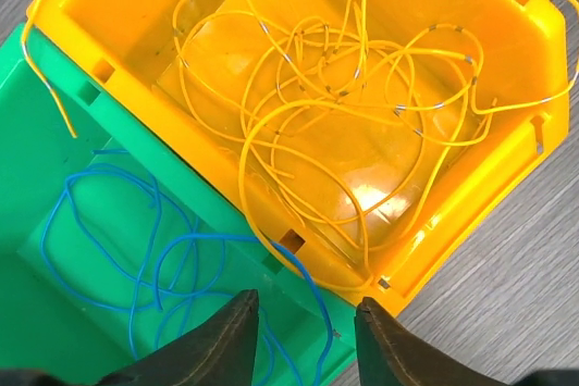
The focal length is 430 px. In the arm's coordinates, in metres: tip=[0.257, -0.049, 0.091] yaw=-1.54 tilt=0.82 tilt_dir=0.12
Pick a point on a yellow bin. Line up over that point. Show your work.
Yellow bin: at (370, 90)
Where the gripper would land: (306, 303)
Gap right in the image ≈ 0.024 m
Gap up in the image ≈ 0.097 m
Image right, in the arm's axes = (cos(yaw), sin(yaw)) = (cos(-1.54), sin(-1.54)) = (0.031, -1.000)
Image up, in the arm's axes = (-sin(yaw), cos(yaw)) = (1.000, 0.031)
Move = gap right × image right + gap up × image up = 0.024 × (0.031, -1.000) + 0.097 × (1.000, 0.031) = (0.098, -0.021) m
New position = tip + move = (0.257, -0.049) + (0.098, -0.021) = (0.355, -0.070) m
Length of the move = √(0.098² + (-0.021)²) = 0.100 m
Lined up to begin with (within 0.02 m)? 0.100 ≥ 0.02, so no
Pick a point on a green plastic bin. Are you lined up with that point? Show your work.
Green plastic bin: at (22, 320)
Where the gripper would land: (306, 303)
Gap right in the image ≈ -0.134 m
Gap up in the image ≈ -0.016 m
Image right, in the arm's axes = (cos(yaw), sin(yaw)) = (cos(-1.54), sin(-1.54)) = (0.031, -1.000)
Image up, in the arm's axes = (-sin(yaw), cos(yaw)) = (1.000, 0.031)
Move = gap right × image right + gap up × image up = -0.134 × (0.031, -1.000) + (-0.016) × (1.000, 0.031) = (-0.020, 0.134) m
New position = tip + move = (0.257, -0.049) + (-0.020, 0.134) = (0.237, 0.085) m
Length of the move = √((-0.020)² + 0.134²) = 0.135 m
Lined up (within 0.02 m)? 0.135 ≥ 0.02, so no
